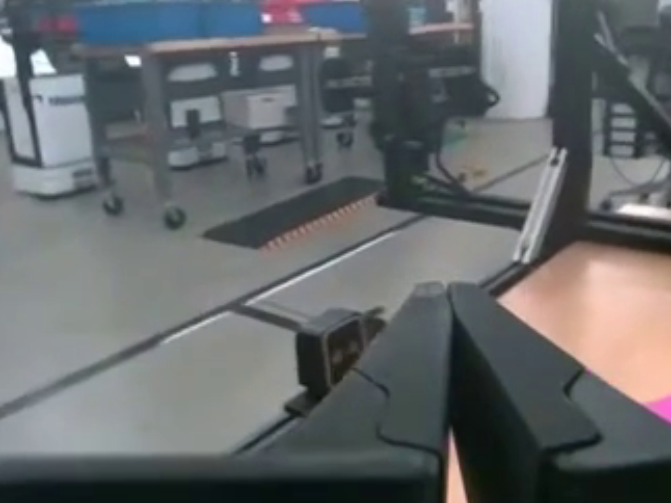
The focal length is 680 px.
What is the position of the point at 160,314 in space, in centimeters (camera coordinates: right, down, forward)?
(-69.3, 25.0, 278.6)

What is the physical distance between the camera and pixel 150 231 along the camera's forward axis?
3.890 m

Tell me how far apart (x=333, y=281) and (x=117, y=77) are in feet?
7.190

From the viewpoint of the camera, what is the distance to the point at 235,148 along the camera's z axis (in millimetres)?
5396

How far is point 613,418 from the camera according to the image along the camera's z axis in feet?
0.206

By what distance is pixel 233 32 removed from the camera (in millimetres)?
3969

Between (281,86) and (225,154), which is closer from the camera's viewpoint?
(281,86)

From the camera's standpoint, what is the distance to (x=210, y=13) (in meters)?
3.835

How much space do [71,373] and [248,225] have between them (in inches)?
63.63

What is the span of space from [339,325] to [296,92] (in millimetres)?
4165

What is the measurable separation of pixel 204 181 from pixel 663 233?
4375 mm

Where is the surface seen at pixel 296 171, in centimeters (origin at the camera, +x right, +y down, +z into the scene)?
(-27.9, -58.7, 491.8)

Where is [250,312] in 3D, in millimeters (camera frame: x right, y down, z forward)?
(-326, 235, 2683)

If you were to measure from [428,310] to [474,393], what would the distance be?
0.013m

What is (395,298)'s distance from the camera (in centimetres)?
255.5

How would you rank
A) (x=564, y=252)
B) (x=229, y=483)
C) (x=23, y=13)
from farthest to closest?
(x=23, y=13) → (x=564, y=252) → (x=229, y=483)

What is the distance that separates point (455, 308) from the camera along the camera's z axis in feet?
0.305

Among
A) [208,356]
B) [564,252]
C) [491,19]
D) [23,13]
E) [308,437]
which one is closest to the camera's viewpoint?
[308,437]

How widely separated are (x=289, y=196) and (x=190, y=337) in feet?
6.646

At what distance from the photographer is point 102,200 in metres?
4.522

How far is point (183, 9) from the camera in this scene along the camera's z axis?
146.83 inches

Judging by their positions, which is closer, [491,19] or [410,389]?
[410,389]

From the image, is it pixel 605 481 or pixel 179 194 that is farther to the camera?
pixel 179 194
